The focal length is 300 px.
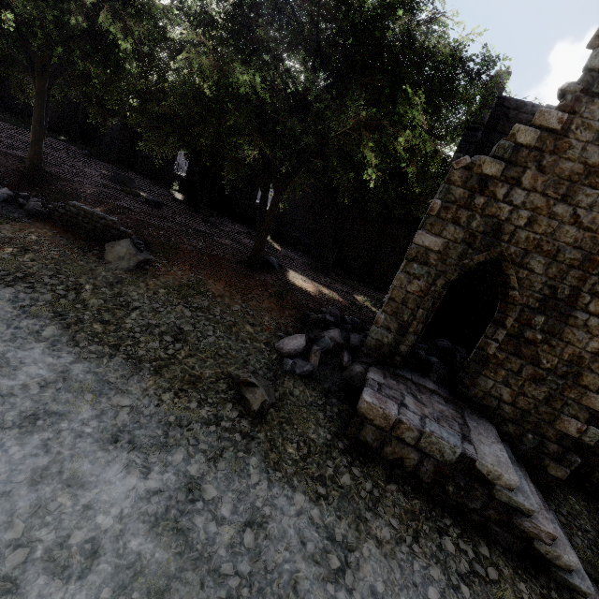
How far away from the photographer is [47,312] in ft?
23.8

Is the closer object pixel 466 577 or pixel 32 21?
pixel 466 577

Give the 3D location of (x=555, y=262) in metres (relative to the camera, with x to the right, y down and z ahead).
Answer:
(6.11, -0.88, 7.14)

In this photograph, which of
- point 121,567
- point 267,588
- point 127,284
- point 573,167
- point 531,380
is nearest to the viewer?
point 121,567

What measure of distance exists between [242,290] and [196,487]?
6662 millimetres

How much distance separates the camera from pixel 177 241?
1202 centimetres

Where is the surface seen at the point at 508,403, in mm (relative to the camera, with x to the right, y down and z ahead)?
(5593, 2790, 8008)

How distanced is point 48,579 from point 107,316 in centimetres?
535

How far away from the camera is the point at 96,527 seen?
14.3ft

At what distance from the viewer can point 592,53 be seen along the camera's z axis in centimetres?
628

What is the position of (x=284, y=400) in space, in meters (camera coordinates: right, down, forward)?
(-0.37, 2.54, 7.57)

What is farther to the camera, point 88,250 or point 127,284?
point 88,250

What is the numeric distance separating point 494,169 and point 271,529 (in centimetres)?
896

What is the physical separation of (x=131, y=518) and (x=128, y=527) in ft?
0.34

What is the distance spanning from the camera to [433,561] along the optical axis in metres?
5.63

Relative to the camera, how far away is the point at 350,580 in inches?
194

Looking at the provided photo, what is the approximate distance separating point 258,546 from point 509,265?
8.03 metres

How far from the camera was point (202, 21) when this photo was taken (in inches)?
456

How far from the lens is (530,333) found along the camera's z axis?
7.57 meters

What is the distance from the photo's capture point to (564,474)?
25.6 feet

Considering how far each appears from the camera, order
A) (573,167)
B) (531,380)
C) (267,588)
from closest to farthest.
(267,588), (573,167), (531,380)

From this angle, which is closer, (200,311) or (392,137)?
(392,137)

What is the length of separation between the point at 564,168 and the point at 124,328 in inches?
439
